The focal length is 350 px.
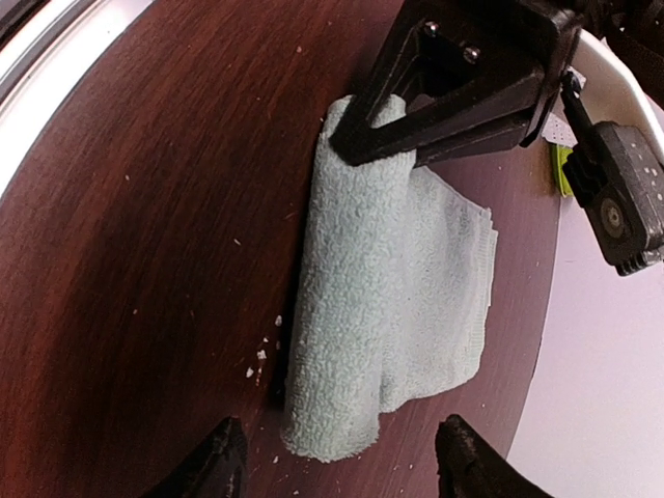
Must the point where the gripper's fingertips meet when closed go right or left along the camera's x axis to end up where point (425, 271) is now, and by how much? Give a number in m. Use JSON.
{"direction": "right", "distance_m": 0.047}

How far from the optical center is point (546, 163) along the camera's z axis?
0.531 m

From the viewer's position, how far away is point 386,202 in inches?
4.84

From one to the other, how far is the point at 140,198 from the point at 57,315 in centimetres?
4.2

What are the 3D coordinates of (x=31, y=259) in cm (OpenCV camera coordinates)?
(-8.2, 0.3, 6.9)

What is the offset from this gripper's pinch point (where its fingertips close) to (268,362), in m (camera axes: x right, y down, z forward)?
(-0.028, -0.010, 0.038)

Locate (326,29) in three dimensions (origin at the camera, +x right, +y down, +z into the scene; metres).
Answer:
(-0.005, -0.101, 0.143)

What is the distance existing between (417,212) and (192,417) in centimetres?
14.1

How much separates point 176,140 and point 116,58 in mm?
34

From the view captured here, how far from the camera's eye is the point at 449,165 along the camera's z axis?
233mm

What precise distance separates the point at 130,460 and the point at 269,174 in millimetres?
113

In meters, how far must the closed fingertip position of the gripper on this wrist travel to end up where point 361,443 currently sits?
0.030

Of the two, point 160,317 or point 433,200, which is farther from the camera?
point 433,200

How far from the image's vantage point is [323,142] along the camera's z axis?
0.135m

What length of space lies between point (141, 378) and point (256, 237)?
6.3 cm

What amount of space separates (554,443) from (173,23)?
27.78 inches

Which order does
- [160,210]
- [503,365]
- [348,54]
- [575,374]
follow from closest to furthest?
[160,210] → [348,54] → [503,365] → [575,374]

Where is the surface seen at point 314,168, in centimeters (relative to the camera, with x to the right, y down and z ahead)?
(-0.9, -3.1, 13.8)

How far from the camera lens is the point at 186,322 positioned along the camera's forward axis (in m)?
0.105

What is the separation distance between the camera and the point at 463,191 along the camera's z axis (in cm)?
25.1

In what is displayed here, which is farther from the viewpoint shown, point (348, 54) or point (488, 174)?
point (488, 174)

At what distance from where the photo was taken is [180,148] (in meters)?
0.101

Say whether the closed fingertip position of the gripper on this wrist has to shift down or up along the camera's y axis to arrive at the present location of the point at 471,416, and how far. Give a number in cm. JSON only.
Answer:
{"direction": "down", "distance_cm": 11.5}

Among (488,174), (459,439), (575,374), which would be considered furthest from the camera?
(575,374)

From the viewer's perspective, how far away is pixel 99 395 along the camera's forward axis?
0.083 m

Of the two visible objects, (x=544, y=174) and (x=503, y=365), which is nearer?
(x=503, y=365)

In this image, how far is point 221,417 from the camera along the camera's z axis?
114 millimetres
